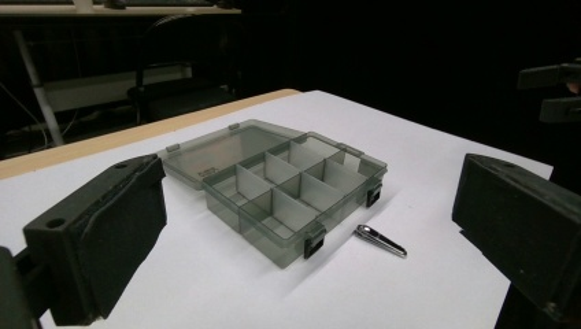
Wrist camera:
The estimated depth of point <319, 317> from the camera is 24.5 centimetres.
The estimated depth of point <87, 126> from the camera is 177.0 centimetres.
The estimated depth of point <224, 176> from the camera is 35.5 centimetres.
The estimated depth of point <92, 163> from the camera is 40.6 centimetres.
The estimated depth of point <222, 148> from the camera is 46.2 centimetres.
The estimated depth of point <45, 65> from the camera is 139.5 centimetres.
